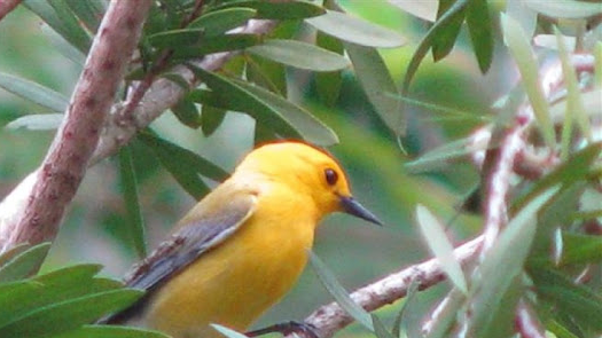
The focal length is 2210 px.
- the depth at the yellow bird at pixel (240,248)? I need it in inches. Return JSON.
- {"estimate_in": 24.4}
